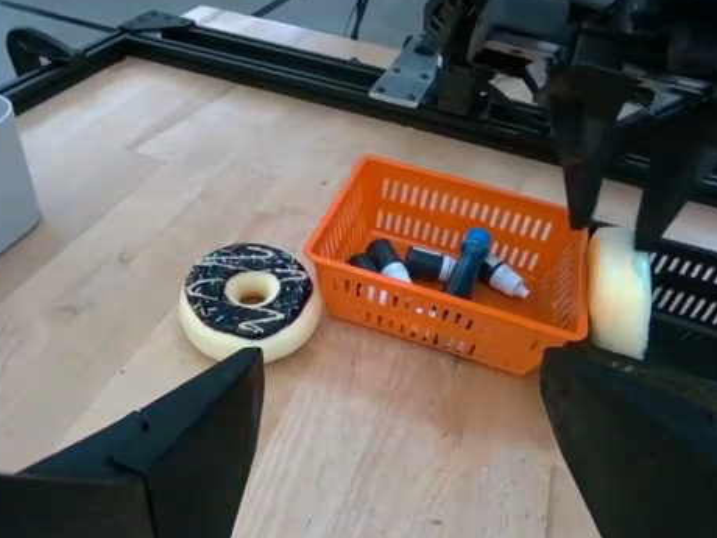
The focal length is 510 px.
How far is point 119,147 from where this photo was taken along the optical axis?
42.7 cm

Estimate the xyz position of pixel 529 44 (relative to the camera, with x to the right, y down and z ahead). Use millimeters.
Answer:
(77, -101, 228)

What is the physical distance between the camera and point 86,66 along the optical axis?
504 mm

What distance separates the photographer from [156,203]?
1.247ft

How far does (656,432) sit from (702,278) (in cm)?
30.7

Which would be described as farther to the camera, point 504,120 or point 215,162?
point 504,120

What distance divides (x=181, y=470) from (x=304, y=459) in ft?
0.643

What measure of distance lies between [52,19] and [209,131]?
284.3cm

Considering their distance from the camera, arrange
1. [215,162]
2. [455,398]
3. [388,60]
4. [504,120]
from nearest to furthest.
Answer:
1. [455,398]
2. [215,162]
3. [504,120]
4. [388,60]

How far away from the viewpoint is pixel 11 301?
302 mm

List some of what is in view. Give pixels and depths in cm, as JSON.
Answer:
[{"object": "pale donut", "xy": [619, 292], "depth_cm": 25.6}]

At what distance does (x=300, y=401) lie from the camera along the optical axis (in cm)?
27.3

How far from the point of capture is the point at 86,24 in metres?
2.588

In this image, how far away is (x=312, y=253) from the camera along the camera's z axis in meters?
0.274

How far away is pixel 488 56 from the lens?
0.885 ft

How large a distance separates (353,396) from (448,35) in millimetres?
334

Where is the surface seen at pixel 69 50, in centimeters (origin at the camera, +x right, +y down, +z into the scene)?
(-28.0, -21.1, 48.5)

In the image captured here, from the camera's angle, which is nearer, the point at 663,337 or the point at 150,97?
the point at 663,337
